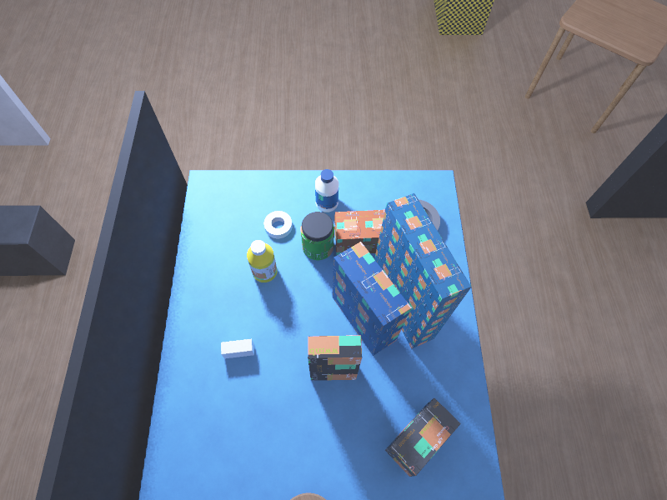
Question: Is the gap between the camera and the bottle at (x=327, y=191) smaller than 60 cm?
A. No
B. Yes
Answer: A.

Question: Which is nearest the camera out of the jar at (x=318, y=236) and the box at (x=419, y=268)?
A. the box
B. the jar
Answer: A.

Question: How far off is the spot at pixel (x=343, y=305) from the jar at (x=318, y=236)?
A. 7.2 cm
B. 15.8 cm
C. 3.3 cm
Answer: B.

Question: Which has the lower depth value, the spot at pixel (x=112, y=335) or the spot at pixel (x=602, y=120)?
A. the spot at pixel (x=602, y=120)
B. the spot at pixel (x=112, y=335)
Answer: B.

